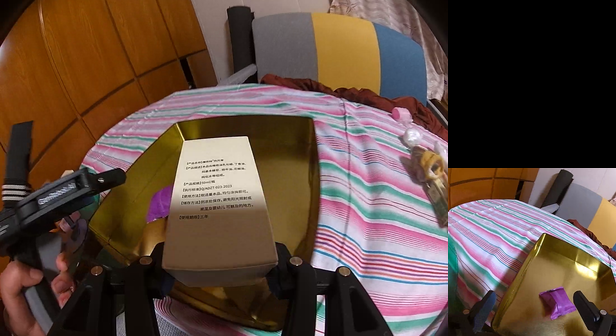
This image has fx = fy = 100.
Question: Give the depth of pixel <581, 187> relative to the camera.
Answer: 79.3 cm

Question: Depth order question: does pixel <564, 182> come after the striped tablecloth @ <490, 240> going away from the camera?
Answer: Yep

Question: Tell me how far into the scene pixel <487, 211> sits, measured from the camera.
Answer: 42.0 cm

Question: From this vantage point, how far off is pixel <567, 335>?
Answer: 13.3 cm

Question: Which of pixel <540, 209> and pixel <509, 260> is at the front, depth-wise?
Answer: Pixel <509, 260>

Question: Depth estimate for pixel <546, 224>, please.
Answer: 44.8 cm

